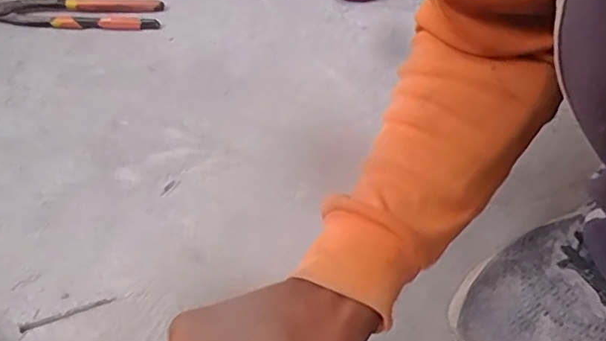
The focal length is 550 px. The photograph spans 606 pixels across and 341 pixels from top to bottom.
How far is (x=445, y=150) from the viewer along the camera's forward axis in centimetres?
30.5

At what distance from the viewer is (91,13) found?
674mm

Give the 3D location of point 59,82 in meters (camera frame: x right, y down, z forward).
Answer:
(-0.264, -0.097, 0.617)

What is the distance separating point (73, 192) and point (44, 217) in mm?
33

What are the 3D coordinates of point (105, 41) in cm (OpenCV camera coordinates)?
(-22.7, -15.0, 64.7)

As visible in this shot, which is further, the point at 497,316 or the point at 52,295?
the point at 52,295

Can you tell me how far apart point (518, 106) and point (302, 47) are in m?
0.375

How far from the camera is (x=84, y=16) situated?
2.210ft

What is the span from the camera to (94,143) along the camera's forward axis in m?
0.570

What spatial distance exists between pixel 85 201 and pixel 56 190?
3.4 cm

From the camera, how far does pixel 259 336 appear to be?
9.81 inches

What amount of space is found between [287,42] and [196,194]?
0.230 meters

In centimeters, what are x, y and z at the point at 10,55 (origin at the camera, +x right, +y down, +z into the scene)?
(-33.0, -13.1, 64.0)

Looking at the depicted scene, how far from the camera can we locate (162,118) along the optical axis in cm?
57.9

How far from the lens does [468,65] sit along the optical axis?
0.314m

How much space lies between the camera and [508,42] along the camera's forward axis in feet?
1.018

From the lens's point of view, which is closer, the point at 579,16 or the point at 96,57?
the point at 579,16

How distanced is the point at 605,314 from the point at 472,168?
17.8 centimetres

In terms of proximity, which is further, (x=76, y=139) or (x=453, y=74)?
(x=76, y=139)

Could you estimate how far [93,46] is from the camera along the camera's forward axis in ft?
2.075

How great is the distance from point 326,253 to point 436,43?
5.79 inches

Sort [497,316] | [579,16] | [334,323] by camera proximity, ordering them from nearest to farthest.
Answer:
[579,16] → [334,323] → [497,316]

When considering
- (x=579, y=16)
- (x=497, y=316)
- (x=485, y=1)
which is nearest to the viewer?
(x=579, y=16)
